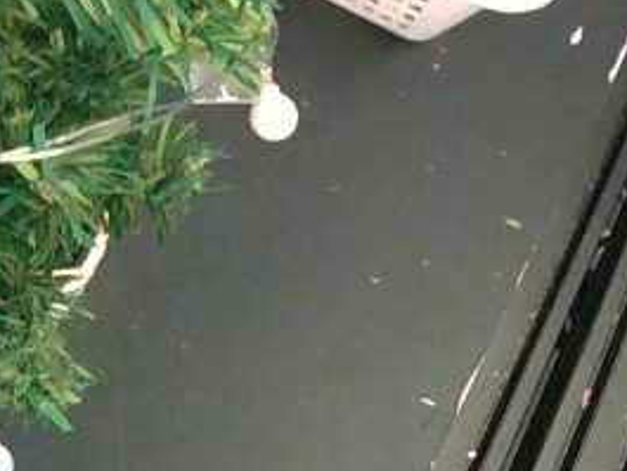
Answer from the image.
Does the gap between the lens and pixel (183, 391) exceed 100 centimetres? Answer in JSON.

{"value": false}

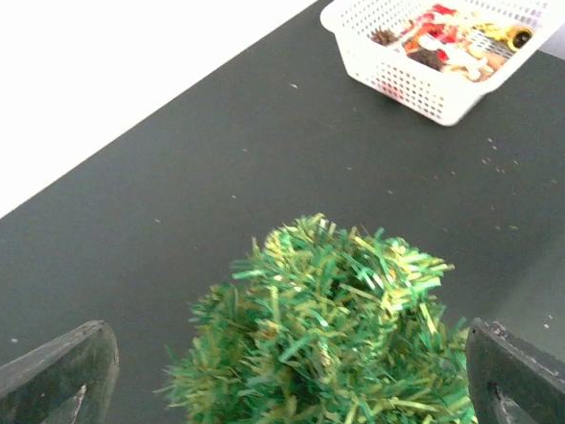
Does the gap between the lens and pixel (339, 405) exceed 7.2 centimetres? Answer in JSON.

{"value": true}

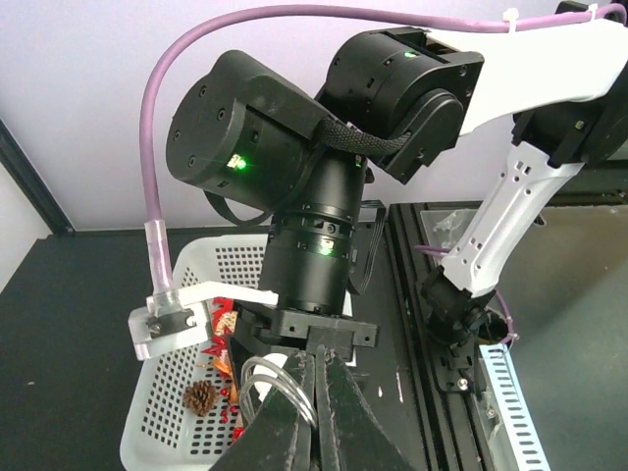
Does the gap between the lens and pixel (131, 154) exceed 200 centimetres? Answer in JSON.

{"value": false}

